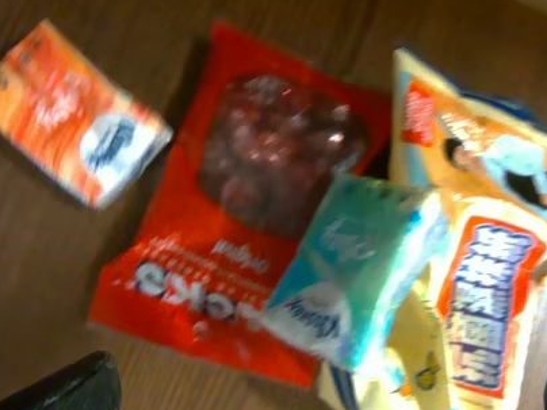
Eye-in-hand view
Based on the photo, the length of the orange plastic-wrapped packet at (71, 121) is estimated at 87 mm.
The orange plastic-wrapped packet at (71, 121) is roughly 54 mm across.
